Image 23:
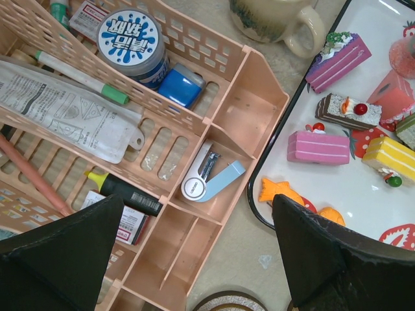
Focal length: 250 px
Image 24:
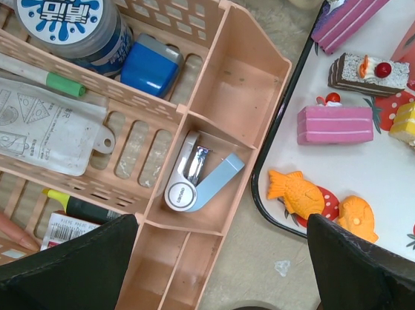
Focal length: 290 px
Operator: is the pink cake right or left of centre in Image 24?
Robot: right
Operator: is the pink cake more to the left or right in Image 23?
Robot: right
